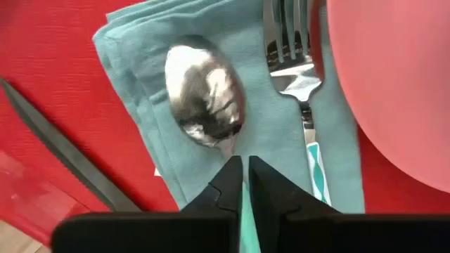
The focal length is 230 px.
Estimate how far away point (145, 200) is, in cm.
15.1
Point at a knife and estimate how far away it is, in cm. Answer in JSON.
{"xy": [57, 147], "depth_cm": 13.5}
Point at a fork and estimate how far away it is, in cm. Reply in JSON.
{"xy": [292, 42], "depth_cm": 11.4}
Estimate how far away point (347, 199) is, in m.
0.147
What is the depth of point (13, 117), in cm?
13.0
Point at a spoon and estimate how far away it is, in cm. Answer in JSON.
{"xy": [204, 95], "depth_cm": 11.6}
